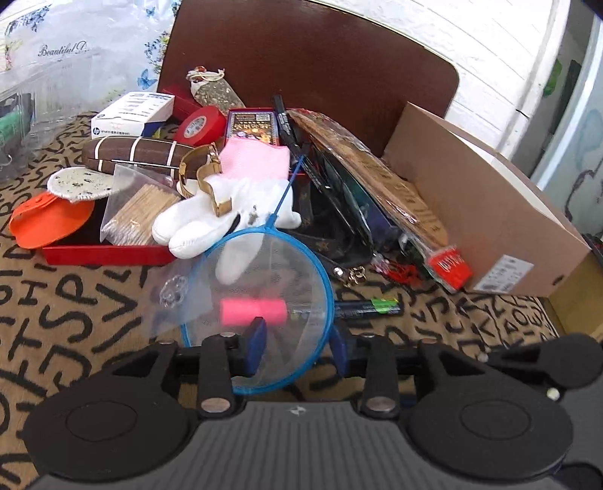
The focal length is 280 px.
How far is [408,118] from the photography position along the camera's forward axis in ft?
1.252

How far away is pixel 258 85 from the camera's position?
38.8 cm

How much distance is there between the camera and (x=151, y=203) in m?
0.212

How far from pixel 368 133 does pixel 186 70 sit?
328 mm

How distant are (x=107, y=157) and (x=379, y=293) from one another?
0.285 m

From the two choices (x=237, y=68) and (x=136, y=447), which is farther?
(x=237, y=68)

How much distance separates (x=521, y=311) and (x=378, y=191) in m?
0.254

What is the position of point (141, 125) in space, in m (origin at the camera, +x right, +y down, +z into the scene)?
(-0.173, -0.145, 0.253)

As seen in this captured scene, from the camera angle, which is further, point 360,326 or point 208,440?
point 360,326

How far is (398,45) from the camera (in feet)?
1.105

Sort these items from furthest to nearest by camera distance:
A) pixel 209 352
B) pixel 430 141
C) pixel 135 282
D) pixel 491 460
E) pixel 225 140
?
pixel 430 141 > pixel 225 140 > pixel 135 282 > pixel 209 352 > pixel 491 460

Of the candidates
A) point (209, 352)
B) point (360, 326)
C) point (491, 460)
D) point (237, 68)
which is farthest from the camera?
point (237, 68)

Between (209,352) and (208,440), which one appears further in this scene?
(209,352)

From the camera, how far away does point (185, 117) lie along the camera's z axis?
35.6cm

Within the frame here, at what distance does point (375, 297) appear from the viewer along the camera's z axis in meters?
0.232

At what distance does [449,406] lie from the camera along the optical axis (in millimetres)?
54

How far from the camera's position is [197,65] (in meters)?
0.354

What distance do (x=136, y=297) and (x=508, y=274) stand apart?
14.03 inches

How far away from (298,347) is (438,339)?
0.150 metres

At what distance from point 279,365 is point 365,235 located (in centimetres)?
14.9

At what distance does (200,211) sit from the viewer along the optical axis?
0.648 ft

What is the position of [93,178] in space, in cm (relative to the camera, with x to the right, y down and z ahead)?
(-17.5, -6.7, 18.8)

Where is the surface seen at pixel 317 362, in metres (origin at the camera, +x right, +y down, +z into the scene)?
(0.014, 0.069, 0.173)
